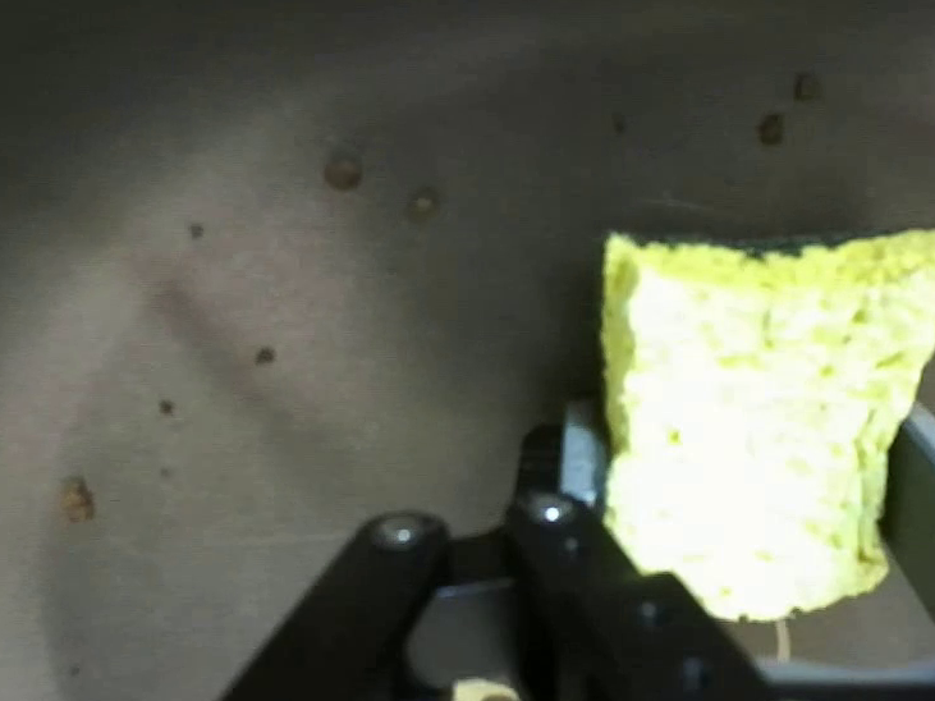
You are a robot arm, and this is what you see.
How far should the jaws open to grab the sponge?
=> 0.045 m
